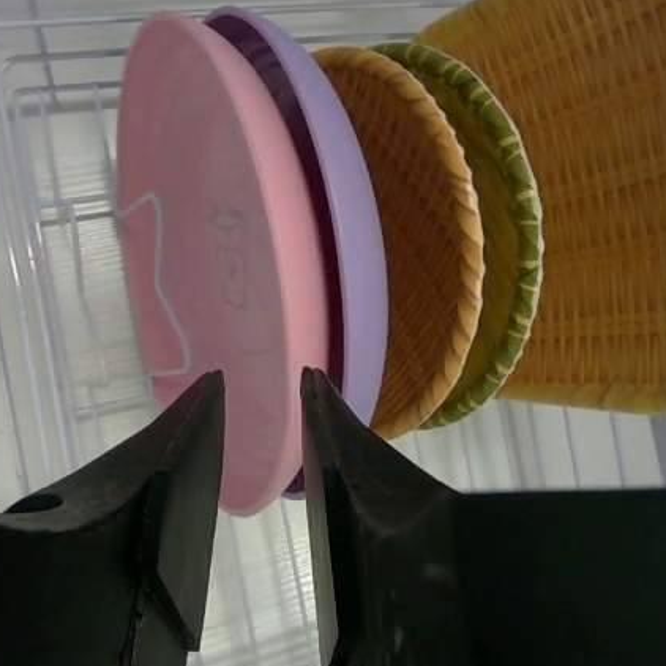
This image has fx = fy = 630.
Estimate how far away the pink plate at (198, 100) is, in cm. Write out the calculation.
Actual size ~ 17.2 cm
Opposite edges: (173, 12), (271, 500)
Apparent size = sqrt((271 - 173)**2 + (500 - 12)**2) = 498 px
Depth = focal length * actual size / apparent size = 630 * 17.2 / 498 = 21.8 cm
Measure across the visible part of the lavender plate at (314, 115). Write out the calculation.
Actual size ~ 12.7 cm
Opposite edges: (258, 14), (381, 369)
Apparent size = sqrt((381 - 258)**2 + (369 - 14)**2) = 376 px
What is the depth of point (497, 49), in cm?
30.3
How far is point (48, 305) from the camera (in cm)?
34.5
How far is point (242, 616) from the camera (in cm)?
36.1
